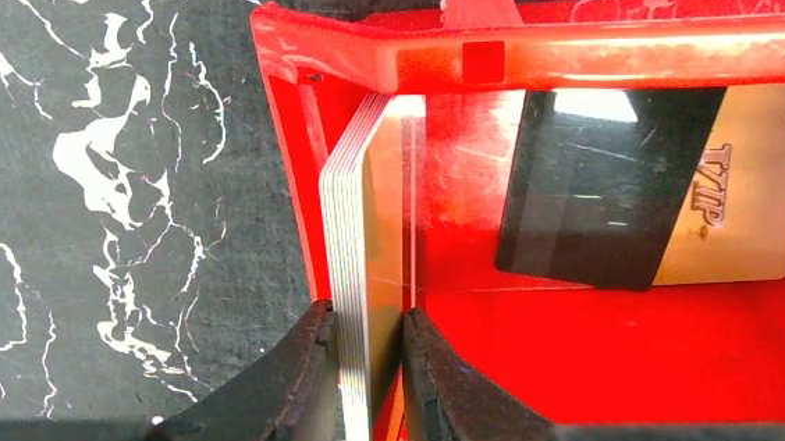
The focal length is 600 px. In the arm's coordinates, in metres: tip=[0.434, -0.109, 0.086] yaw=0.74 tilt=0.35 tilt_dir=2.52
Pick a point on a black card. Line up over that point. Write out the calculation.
Black card: at (599, 191)
Spot straight below the gripper: (368, 316)
Error right in the picture ≈ 0.069 m
Error up in the picture ≈ 0.007 m
Picture right, in the arm's axes = (cos(yaw), sin(yaw)) = (cos(0.74), sin(0.74)) = (0.738, 0.674)
Picture up, in the arm's axes = (-sin(yaw), cos(yaw)) = (-0.674, 0.738)
Move = error right × picture right + error up × picture up = 0.069 × (0.738, 0.674) + 0.007 × (-0.674, 0.738) = (0.046, 0.052) m
New position = tip + move = (0.434, -0.109) + (0.046, 0.052) = (0.480, -0.057) m
Distance to move = √(0.046² + 0.052²) = 0.069 m
Already lined up (within 0.02 m)? 0.069 ≥ 0.02, so no
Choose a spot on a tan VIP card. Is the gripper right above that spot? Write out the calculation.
Tan VIP card: at (746, 205)
Spot straight below the gripper: (368, 316)
Error right in the picture ≈ 0.114 m
Error up in the picture ≈ 0.007 m
Picture right, in the arm's axes = (cos(yaw), sin(yaw)) = (cos(0.74), sin(0.74)) = (0.738, 0.674)
Picture up, in the arm's axes = (-sin(yaw), cos(yaw)) = (-0.674, 0.738)
Move = error right × picture right + error up × picture up = 0.114 × (0.738, 0.674) + 0.007 × (-0.674, 0.738) = (0.079, 0.082) m
New position = tip + move = (0.434, -0.109) + (0.079, 0.082) = (0.513, -0.027) m
Distance to move = √(0.079² + 0.082²) = 0.114 m
Lined up (within 0.02 m)? 0.114 ≥ 0.02, so no
